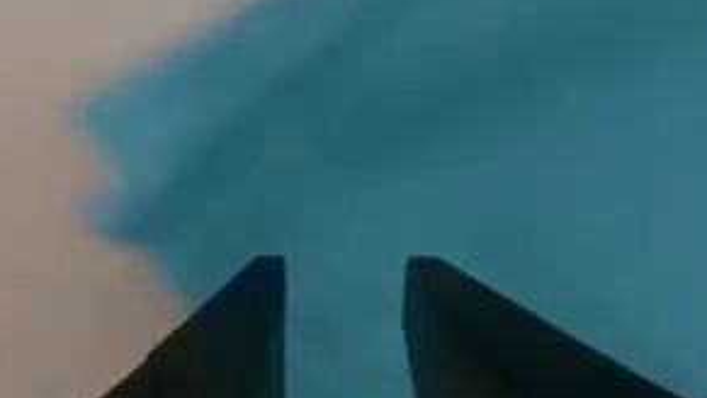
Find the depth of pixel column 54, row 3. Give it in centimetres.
13.7 cm
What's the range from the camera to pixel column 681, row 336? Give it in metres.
0.135 m
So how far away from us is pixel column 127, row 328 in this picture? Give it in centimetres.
13.6 cm
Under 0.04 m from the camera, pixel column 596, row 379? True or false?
false
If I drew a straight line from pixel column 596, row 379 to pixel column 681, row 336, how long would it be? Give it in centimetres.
7.0 cm
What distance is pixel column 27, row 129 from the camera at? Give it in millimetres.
137 mm
